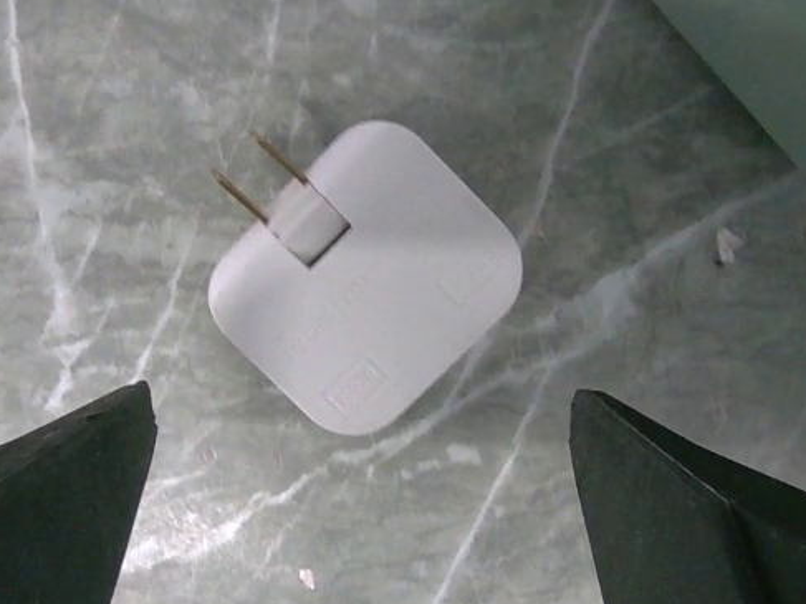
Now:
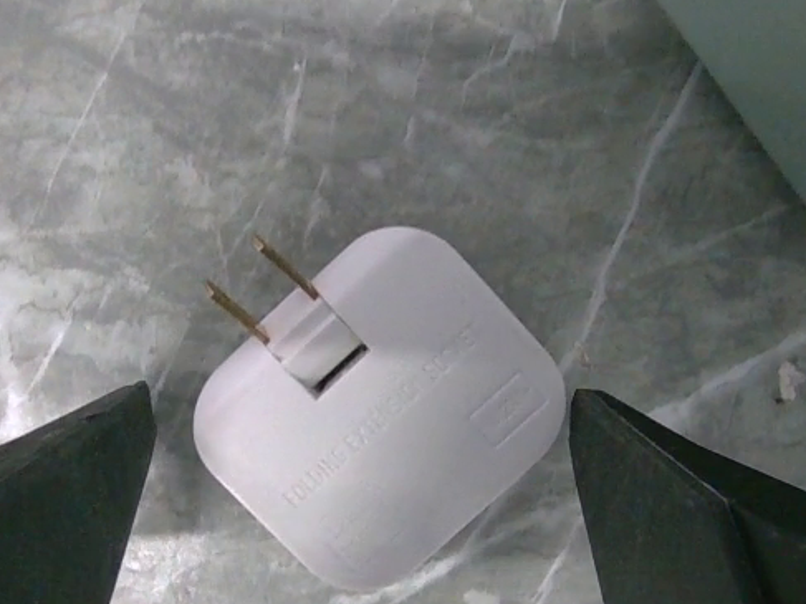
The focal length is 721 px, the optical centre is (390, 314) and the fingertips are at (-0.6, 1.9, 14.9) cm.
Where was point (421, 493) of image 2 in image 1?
[401, 353]
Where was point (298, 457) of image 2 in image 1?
[296, 320]
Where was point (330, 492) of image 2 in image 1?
[320, 348]
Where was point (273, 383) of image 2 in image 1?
[273, 257]
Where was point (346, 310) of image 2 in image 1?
[333, 195]
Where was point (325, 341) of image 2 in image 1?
[316, 222]
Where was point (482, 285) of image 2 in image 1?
[448, 171]
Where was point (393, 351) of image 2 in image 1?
[373, 229]
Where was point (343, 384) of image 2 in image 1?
[332, 258]
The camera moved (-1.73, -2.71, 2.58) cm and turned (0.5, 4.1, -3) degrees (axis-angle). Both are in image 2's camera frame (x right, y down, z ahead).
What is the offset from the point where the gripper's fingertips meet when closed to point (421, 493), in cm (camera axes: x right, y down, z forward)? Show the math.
In image 1: (401, 353)
Lens distortion: small
Corrected for the turn = (401, 353) rotated by (-0.5, -4.1, 3) degrees = (347, 359)
Parallax in y = 359 - 493 = -134 px
Pixels from centre = 359 - 314 = 45 px
Depth = (focal length * move down - pixels from centre * move ahead) / parallax = (721 * (-2.71) - 45 * 2.58) / (-134) = (-1953.91 - 116.1) / (-134) = -2070.01 / (-134) = 15.4 cm
Right of the camera = (x - centre x) * depth / focal length = (421 - 390) * 15.4 / 721 = 0.7 cm
Down from the camera = (y - centre y) * depth / focal length = (493 - 314) * 15.4 / 721 = 3.8 cm
From the fingertips = (right, down, depth) - fingertips = (0.7, 3.8, 15.4) - (-0.6, 1.9, 14.9) = (1.3, 1.9, 0.5) cm
Between the fingers? maybe
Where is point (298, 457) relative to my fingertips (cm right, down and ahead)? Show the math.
In image 1: (296, 320)
Lens distortion: small
Corrected for the turn = (296, 320) rotated by (-0.5, -4.1, 3) degrees = (243, 320)
Parallax in y = 320 - 457 = -137 px
Pixels from centre = 320 - 314 = 6 px
Depth = (focal length * move down - pixels from centre * move ahead) / parallax = (721 * (-2.71) - 6 * 2.58) / (-137) = (-1953.91 - 15.48) / (-137) = -1969.39 / (-137) = 14.4 cm
Right of the camera = (x - centre x) * depth / focal length = (298 - 390) * 14.4 / 721 = -1.8 cm
Down from the camera = (y - centre y) * depth / focal length = (457 - 314) * 14.4 / 721 = 2.9 cm
From the fingertips = (right, down, depth) - fingertips = (-1.8, 2.9, 14.4) - (-0.6, 1.9, 14.9) = (-1.2, 1.0, -0.5) cm
Between the fingers? yes
